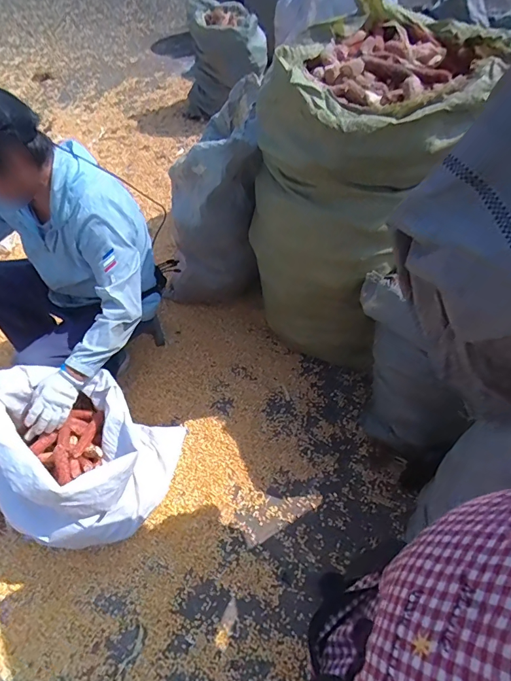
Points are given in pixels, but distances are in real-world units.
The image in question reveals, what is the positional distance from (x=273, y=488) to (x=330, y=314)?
60.3 centimetres

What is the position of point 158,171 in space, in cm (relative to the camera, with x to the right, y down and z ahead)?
(-58.2, -100.5, 251.0)

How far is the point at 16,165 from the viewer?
0.963 meters

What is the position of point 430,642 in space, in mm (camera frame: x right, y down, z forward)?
(96, 166, 230)

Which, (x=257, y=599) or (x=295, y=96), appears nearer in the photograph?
(x=295, y=96)

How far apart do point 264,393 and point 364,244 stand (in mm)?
706

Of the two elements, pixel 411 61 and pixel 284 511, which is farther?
pixel 284 511

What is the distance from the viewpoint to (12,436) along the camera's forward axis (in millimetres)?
984

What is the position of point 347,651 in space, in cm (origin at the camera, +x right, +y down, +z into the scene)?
(8.6, 29.1, 38.8)

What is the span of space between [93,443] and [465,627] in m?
1.075

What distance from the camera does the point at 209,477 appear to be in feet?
4.530

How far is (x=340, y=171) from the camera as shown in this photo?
0.996 m

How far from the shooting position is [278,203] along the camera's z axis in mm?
1170

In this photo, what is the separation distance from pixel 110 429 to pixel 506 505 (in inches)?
39.84

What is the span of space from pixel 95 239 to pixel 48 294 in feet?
1.309

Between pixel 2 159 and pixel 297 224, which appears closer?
pixel 2 159

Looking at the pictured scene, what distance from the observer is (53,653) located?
3.640 ft

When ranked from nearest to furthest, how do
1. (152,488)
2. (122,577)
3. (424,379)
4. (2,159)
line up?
(2,159), (424,379), (122,577), (152,488)

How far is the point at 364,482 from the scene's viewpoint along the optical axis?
54.81 inches

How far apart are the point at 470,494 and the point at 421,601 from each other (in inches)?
27.36

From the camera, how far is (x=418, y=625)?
24.2 centimetres

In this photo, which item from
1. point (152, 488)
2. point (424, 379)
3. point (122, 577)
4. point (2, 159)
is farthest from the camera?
point (152, 488)

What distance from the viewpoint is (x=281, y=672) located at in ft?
3.562
